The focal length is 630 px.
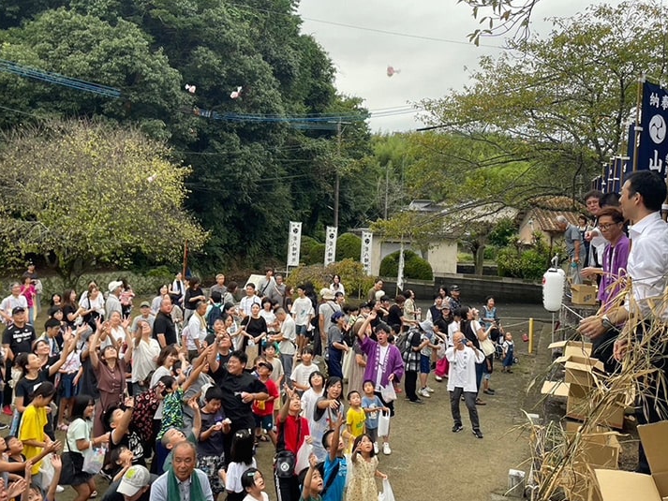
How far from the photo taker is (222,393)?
21.8ft

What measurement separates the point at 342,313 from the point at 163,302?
3616 mm

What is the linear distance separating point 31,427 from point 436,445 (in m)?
5.79

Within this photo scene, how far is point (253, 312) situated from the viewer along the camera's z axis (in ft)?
36.0

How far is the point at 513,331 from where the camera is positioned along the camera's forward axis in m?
19.8

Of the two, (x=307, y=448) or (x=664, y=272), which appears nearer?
(x=664, y=272)

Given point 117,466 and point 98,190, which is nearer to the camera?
point 117,466

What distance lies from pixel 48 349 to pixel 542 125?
12.5m

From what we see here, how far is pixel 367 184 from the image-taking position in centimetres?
3520

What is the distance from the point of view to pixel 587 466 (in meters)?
3.96

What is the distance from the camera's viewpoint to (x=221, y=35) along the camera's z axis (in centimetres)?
2547

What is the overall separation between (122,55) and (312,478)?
20.4m

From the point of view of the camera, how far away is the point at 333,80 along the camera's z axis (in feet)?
116

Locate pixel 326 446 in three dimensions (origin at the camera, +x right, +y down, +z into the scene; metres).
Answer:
(-0.08, 2.09, 6.73)

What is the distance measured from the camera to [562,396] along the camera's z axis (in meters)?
7.64

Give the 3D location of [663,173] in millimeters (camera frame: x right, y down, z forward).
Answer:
(3927, -915, 7625)

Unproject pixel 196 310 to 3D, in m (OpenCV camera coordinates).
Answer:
(-2.56, 1.11, 11.68)

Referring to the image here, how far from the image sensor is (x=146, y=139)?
864 inches

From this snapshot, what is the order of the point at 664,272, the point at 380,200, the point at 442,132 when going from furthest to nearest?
the point at 380,200 → the point at 442,132 → the point at 664,272

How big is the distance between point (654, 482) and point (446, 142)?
15.7 m

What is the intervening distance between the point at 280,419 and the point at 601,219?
12.4 feet

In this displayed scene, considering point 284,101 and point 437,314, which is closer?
point 437,314

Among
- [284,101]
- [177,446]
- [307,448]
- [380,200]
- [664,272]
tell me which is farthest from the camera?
[380,200]
